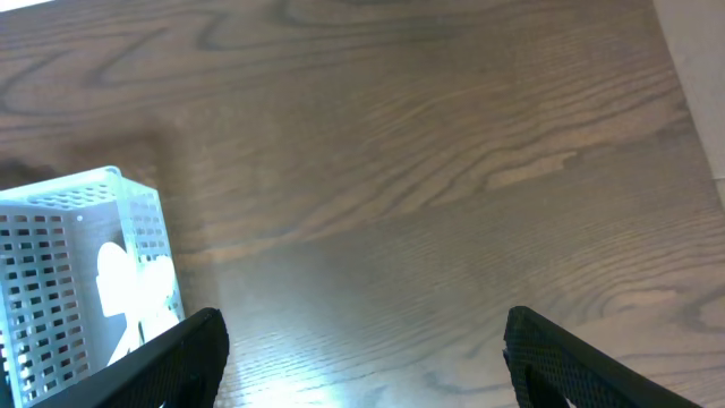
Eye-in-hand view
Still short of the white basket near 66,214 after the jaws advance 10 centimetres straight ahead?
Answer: Yes
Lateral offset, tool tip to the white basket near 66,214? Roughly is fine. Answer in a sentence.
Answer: Taken left-right from the claw, the white basket near 66,214 is located 32 centimetres to the left.
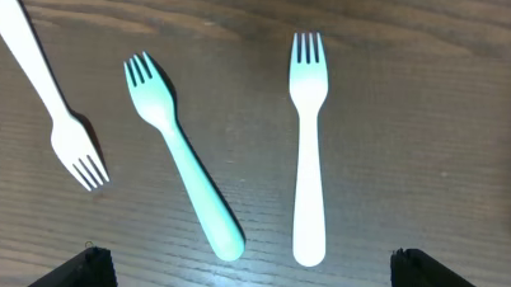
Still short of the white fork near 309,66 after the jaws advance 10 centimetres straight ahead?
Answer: Yes
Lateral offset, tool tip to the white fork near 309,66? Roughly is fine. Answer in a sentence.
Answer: Taken left-right from the claw, the white fork near 309,66 is located 4 centimetres to the right.
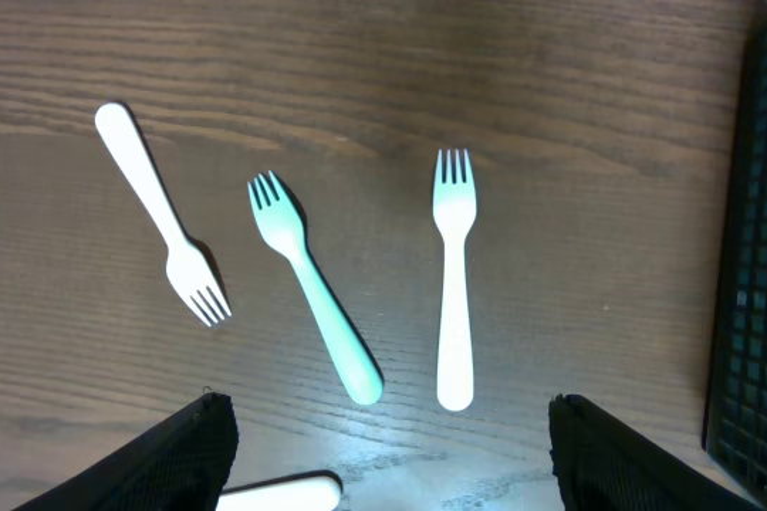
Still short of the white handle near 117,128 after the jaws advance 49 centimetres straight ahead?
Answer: No
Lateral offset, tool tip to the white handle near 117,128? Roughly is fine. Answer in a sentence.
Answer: Taken left-right from the claw, the white handle near 117,128 is located 18 centimetres to the left.
